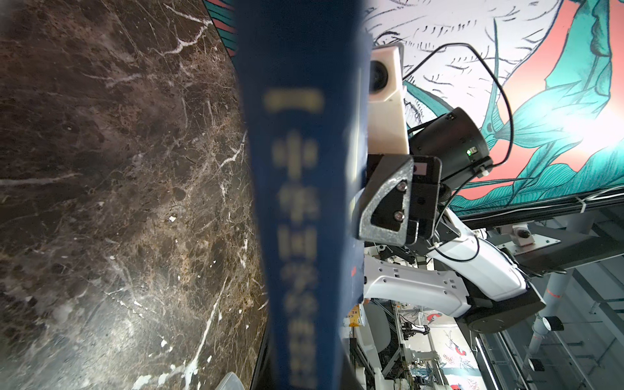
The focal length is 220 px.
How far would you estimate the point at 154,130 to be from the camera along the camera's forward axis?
0.25 metres

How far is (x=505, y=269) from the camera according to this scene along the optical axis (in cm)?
35.1

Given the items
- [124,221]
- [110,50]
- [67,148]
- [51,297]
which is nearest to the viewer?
[51,297]

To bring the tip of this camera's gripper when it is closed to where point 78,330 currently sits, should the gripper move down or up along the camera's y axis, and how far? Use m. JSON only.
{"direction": "down", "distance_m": 0.048}

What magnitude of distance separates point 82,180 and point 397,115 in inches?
10.32

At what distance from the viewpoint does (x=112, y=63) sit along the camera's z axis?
0.23m

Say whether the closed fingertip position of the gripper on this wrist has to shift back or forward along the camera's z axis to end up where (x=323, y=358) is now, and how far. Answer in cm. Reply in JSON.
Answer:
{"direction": "back", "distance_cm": 4.1}

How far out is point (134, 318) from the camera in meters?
0.19

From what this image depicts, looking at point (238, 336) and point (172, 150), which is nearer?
point (172, 150)

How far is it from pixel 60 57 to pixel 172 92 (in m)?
0.11

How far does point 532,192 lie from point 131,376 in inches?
36.26

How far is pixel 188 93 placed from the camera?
31.7cm

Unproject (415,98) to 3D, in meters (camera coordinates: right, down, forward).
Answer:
(0.262, -0.200, 0.521)

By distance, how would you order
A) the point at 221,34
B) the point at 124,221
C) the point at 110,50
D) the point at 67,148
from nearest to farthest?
the point at 67,148 → the point at 124,221 → the point at 110,50 → the point at 221,34

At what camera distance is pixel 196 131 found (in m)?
0.31

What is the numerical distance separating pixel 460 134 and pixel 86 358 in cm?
35.8

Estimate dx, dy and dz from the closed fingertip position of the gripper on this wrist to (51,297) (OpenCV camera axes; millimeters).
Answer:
(-176, 21, 58)

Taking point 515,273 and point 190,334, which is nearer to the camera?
point 190,334

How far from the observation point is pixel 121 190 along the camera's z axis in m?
0.21

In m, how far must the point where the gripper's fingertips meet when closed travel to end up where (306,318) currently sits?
0.05

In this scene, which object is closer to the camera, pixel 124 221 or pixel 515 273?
pixel 124 221

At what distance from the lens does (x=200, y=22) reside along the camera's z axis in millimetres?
381

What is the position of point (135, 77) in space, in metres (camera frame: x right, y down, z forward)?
(-0.192, -0.116, 0.245)

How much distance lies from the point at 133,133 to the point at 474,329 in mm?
608

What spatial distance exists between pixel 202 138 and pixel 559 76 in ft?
2.35

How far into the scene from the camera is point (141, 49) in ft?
0.86

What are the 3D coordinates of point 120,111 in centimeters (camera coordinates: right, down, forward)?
(-18.8, -7.3, 22.2)
